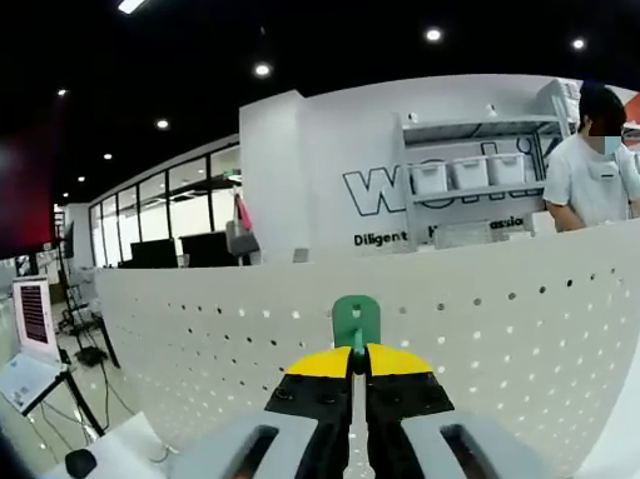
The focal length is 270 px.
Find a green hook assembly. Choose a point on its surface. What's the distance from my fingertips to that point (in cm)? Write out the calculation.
Where the fingertips would meet: pixel (380, 330), depth ≈ 12.8 cm
Green hook assembly: pixel (356, 319), depth ≈ 12.9 cm
Ahead = object depth - fingertip depth = 12.9 - 12.8 = 0.1 cm
Right of the fingertips ≈ -1.2 cm
Down from the fingertips ≈ -0.6 cm
Total distance = √(ahead² + right² + down²) = √(0.1² + (-1.2)² + (-0.6)²) = 1.3 cm
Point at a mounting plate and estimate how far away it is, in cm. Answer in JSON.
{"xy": [492, 327], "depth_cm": 16.0}
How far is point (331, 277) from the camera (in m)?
0.179
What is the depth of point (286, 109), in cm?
251.0
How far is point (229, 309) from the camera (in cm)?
19.8
